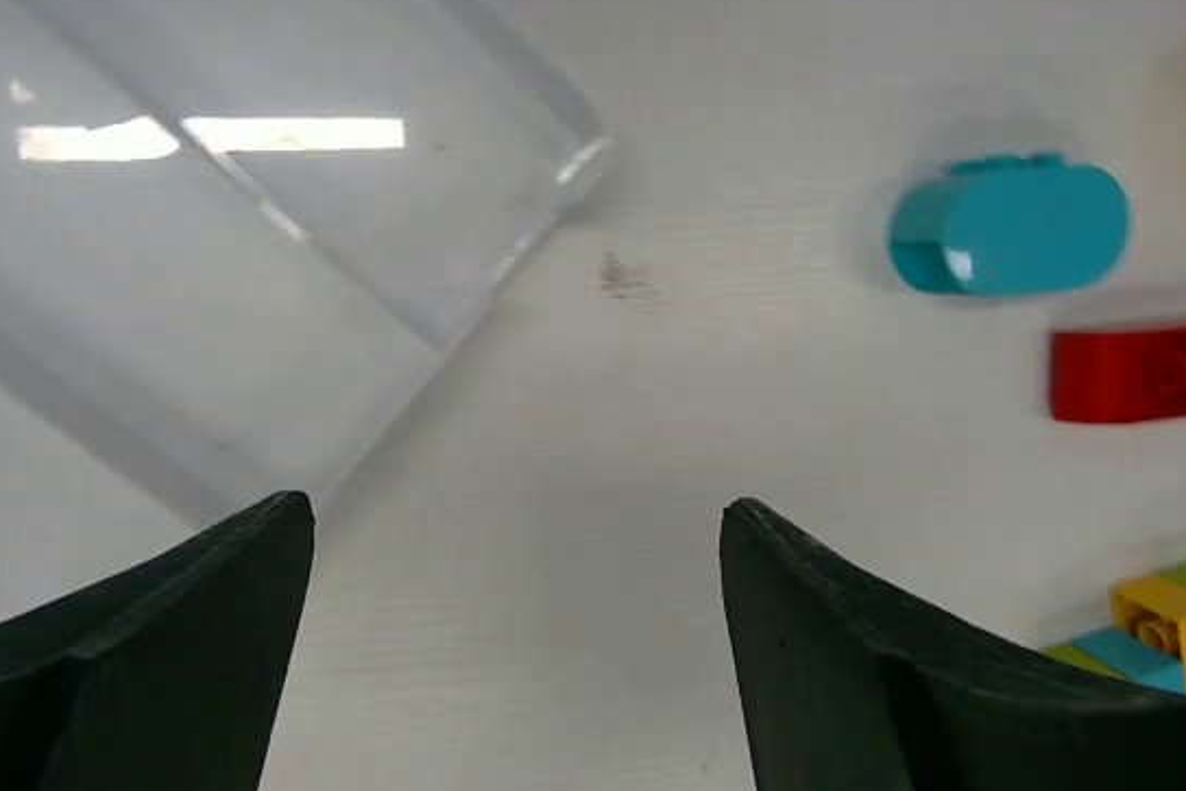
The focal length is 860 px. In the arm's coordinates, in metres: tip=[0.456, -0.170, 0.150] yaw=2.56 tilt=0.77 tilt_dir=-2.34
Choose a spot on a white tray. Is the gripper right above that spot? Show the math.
White tray: pixel (288, 208)
Where the gripper would land: (453, 421)
Gap right in the image: about -0.048 m
Gap up in the image: about 0.064 m
Image right, in the arm's axes = (cos(yaw), sin(yaw)) = (cos(2.56), sin(2.56)) = (-0.836, 0.549)
Image up, in the arm's axes = (-sin(yaw), cos(yaw)) = (-0.549, -0.836)
Move = gap right * image right + gap up * image up = -0.048 * (-0.836, 0.549) + 0.064 * (-0.549, -0.836) = (0.005, -0.080) m
Target = tip + move = (0.456, -0.170) + (0.005, -0.080) = (0.461, -0.250) m
Distance to move = sqrt(0.005^2 + (-0.080)^2) = 0.080 m
Lined up (within 0.02 m)? 0.080 >= 0.02, so no
